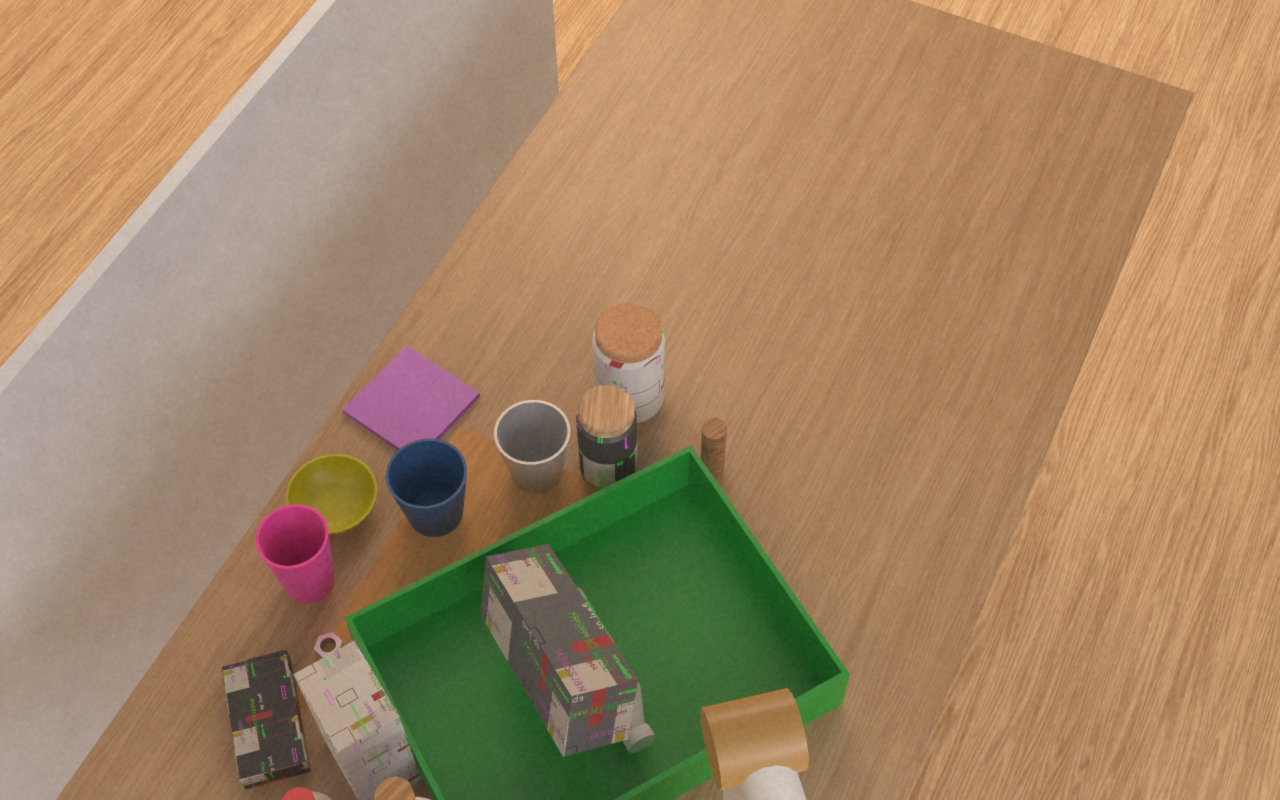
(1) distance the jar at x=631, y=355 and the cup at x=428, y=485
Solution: Looks like 0.27 meters.
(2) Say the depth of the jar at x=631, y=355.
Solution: Maybe 1.66 meters.
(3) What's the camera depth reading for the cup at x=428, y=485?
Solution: Close to 1.71 meters.
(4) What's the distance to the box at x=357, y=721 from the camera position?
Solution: Estimated at 1.40 meters.
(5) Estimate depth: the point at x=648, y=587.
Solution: The depth is 1.65 meters.
